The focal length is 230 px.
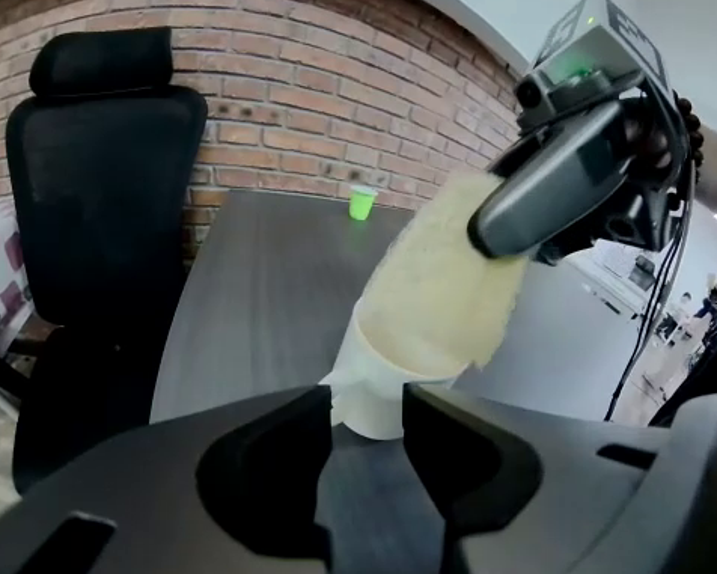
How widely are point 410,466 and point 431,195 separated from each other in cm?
89.6

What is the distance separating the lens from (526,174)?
0.071 metres

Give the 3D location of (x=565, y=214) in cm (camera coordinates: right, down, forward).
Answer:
(8.0, -2.7, 6.6)

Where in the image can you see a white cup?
(375,398)

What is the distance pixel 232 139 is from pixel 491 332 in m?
0.719

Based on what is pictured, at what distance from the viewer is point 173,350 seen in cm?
18.2

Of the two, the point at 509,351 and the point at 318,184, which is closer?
the point at 509,351

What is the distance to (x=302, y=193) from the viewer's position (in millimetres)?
675

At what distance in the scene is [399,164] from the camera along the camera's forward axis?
0.726 meters

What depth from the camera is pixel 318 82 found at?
490mm

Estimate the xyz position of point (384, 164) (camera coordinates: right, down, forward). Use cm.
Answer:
(8.7, -41.5, 70.8)

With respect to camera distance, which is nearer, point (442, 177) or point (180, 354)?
point (180, 354)

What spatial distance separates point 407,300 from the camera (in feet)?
0.306

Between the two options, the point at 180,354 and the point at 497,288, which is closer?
the point at 497,288

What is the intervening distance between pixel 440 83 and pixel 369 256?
2.268ft

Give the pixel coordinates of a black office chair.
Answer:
(103, 196)

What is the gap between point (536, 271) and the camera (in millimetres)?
655

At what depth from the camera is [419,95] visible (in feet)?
1.935

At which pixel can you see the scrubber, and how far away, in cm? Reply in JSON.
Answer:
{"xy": [448, 290], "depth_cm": 9.0}

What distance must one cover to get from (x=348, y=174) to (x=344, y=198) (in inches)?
3.23
